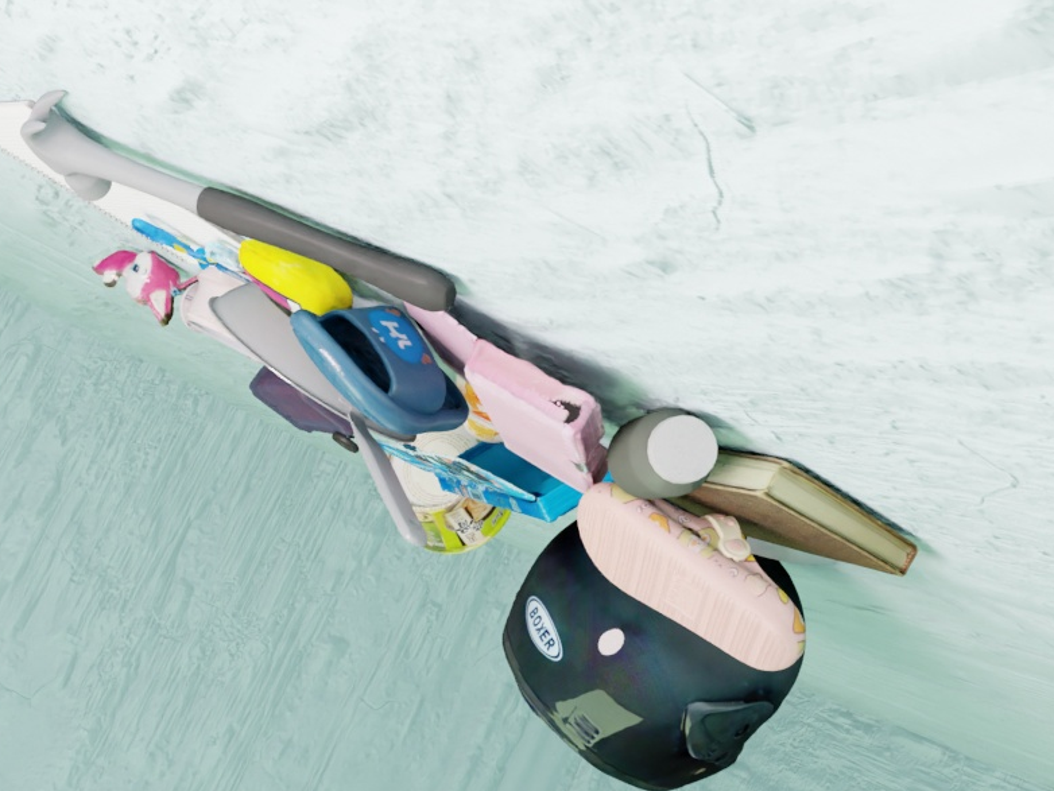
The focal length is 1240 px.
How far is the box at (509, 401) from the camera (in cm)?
89.7
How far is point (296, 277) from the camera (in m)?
0.882
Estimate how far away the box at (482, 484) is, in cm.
117.9
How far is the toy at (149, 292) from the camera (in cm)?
122.8
